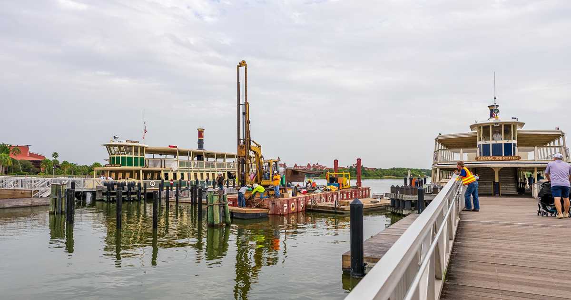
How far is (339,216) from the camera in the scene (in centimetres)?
2667

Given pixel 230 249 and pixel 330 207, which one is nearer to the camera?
pixel 230 249

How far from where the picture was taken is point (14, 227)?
21.2 metres

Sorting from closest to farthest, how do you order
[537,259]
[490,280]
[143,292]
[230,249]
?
[490,280], [537,259], [143,292], [230,249]

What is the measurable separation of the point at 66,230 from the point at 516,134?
2634 centimetres

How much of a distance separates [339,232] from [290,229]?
2.74 metres

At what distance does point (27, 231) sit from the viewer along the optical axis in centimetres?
2016

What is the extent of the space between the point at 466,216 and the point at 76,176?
63153mm

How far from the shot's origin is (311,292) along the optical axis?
10367mm

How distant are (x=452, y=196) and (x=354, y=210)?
221 centimetres

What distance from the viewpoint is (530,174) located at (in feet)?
119

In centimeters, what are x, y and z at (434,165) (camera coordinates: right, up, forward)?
(981, -99, 2447)

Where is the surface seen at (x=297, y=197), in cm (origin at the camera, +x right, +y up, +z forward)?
(88, -361, 2800)

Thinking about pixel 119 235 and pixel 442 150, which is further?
pixel 442 150

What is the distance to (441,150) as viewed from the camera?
23.4 m

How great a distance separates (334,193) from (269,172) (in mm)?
6593

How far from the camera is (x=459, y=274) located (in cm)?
507

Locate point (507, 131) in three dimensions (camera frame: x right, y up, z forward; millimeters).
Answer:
(13482, 1139, 22484)

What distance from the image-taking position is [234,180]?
153 ft

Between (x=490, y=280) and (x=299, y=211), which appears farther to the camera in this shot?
(x=299, y=211)

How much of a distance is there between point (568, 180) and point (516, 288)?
20.4 feet

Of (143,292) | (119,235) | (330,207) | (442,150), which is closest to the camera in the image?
(143,292)

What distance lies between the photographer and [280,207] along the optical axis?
26.1m
